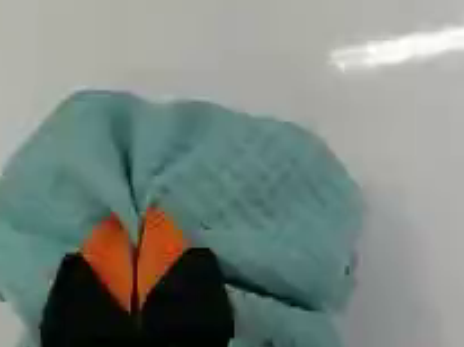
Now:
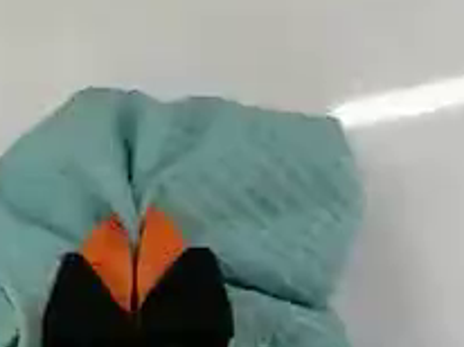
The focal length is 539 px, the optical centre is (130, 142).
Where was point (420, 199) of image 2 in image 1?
out of view
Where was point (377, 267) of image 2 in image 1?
out of view
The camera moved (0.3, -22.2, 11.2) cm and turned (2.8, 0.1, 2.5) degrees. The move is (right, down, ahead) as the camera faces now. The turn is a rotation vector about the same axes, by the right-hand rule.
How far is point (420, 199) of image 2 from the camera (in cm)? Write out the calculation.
Match in image 1: out of view, so can't triangulate
Estimated depth: about 24.2 cm
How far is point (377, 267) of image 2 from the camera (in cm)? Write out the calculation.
Match in image 1: out of view, so can't triangulate
Estimated depth: about 23.5 cm
